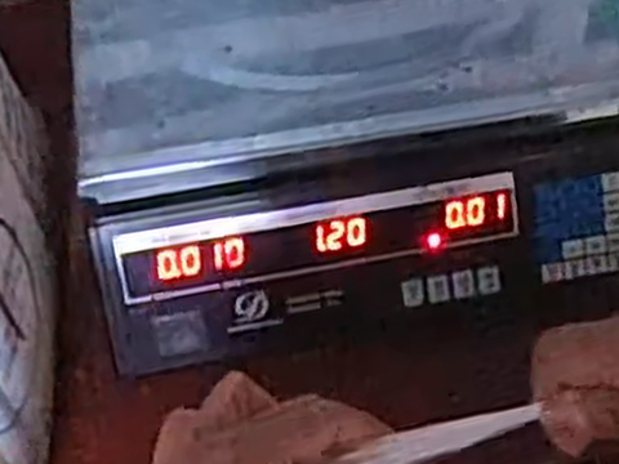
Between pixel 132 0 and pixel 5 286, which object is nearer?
pixel 5 286

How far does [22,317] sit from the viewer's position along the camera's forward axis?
22.22 inches

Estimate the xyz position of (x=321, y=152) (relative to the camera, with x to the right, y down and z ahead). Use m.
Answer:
(0.007, -0.047, 0.607)

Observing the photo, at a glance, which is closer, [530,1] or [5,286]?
[5,286]

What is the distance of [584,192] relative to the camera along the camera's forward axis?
0.615 meters

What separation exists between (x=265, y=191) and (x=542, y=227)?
0.564 feet

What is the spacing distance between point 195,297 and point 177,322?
0.019 metres

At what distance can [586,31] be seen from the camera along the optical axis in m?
0.612

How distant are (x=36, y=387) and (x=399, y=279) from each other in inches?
8.52

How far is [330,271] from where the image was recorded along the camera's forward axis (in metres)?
0.620

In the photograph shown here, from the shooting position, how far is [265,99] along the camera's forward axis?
2.011 ft

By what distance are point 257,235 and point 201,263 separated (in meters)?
0.036

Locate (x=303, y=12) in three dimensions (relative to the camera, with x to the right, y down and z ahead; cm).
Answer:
(-0.4, -14.0, 64.7)

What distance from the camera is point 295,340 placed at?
24.67 inches

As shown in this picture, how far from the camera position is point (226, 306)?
2.035 ft

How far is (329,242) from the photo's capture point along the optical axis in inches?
24.25

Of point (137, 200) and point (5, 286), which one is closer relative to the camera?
point (5, 286)

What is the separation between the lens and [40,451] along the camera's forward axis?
61.0 cm

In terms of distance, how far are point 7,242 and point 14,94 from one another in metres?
0.122

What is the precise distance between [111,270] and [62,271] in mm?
62

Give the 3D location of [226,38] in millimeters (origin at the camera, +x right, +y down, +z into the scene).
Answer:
(-51, -120, 633)
